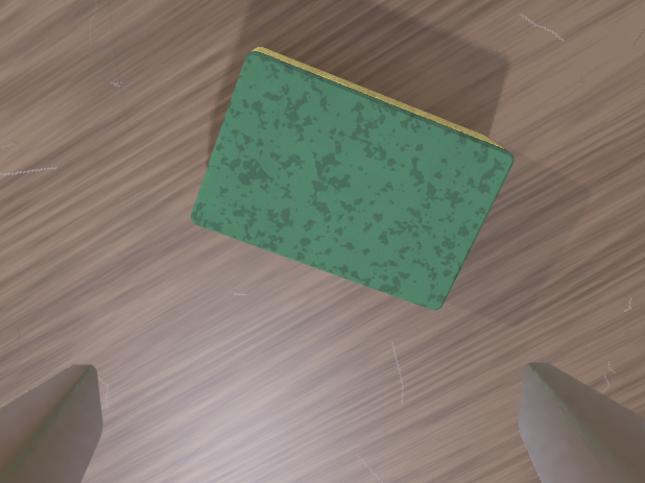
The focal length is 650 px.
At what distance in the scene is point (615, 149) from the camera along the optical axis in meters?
0.243

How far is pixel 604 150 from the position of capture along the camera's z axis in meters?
0.243

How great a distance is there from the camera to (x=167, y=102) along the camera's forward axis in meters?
0.232

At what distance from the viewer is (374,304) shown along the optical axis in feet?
0.856

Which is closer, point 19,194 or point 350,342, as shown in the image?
point 19,194

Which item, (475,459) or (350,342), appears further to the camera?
(475,459)

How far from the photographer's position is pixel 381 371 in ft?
0.890

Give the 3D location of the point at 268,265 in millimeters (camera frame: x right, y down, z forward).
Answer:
(-21, 9, 254)

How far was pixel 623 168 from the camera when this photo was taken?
0.806 feet

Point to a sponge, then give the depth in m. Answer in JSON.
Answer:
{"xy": [349, 179], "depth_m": 0.210}

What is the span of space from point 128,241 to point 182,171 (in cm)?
3.5

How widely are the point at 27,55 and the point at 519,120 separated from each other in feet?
0.580

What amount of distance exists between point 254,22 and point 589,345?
0.600 ft

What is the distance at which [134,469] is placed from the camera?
11.16 inches

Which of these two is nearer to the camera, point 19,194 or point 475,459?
point 19,194

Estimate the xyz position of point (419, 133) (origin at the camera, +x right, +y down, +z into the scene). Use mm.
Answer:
(30, -34, 206)

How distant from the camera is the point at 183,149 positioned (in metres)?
0.238

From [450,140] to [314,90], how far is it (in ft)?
0.150
